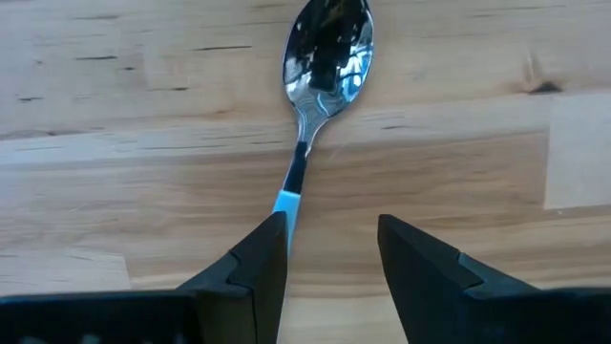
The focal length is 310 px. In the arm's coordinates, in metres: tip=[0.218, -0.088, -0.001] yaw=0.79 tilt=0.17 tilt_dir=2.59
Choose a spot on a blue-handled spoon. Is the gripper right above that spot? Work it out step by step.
Blue-handled spoon: pixel (315, 105)
Where the gripper would land: (340, 213)
Gap right in the picture ≈ -0.010 m
Gap up in the picture ≈ 0.041 m
Picture right, in the arm's axes = (cos(yaw), sin(yaw)) = (cos(0.79), sin(0.79)) = (0.704, 0.710)
Picture up, in the arm's axes = (-sin(yaw), cos(yaw)) = (-0.710, 0.704)
Move = gap right · picture right + gap up · picture up = -0.010 · (0.704, 0.710) + 0.041 · (-0.710, 0.704) = (-0.036, 0.022) m
New position = tip + move = (0.218, -0.088) + (-0.036, 0.022) = (0.182, -0.066) m
Distance to move = √((-0.036)² + 0.022²) = 0.042 m
Lined up (within 0.02 m)? 0.042 ≥ 0.02, so no
